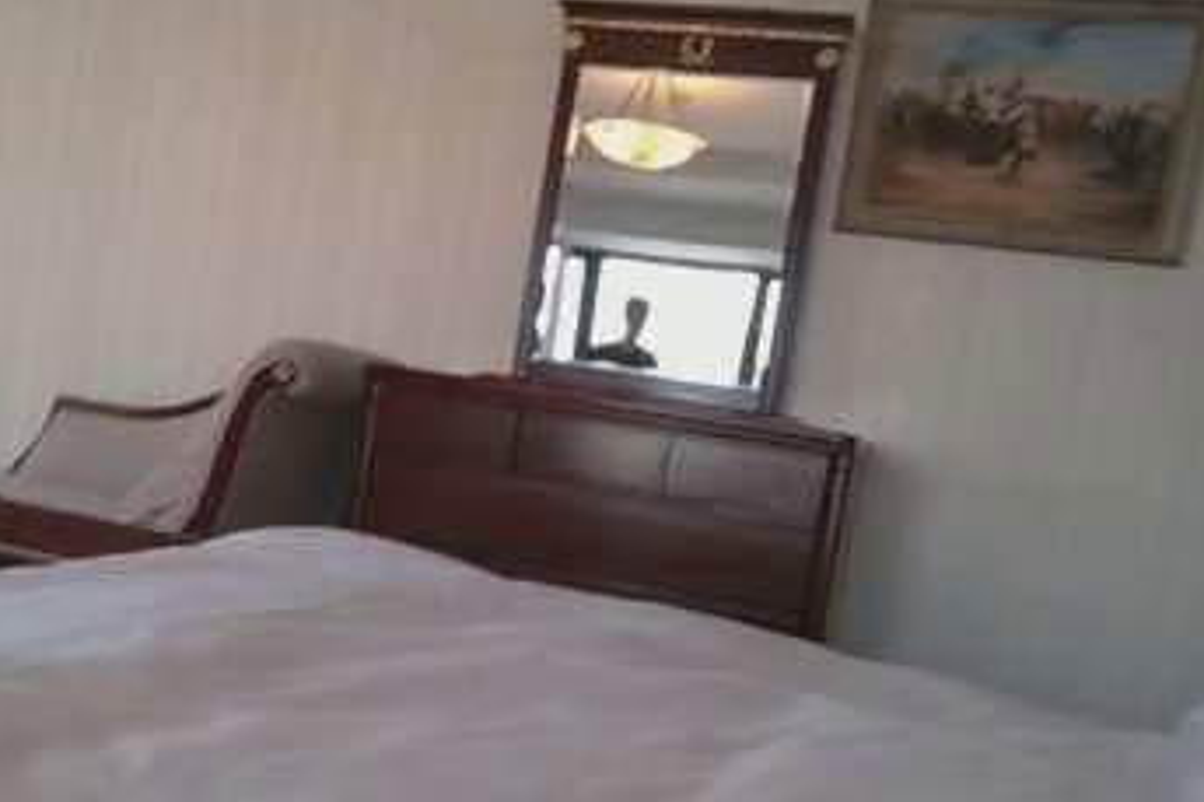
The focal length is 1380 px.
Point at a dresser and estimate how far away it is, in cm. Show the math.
Location: (649, 499)
Edge pixels: (366, 437), (845, 538)
Span in the image = √((845 - 366)² + (538 - 437)²) = 490 px
Physical span ≈ 114.4 cm
Depth = focal length × physical span / span in the image = 1380 × 114.4 / 490 = 322.2 cm
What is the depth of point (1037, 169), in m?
3.244
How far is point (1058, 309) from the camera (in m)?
3.248
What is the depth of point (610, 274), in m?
3.563
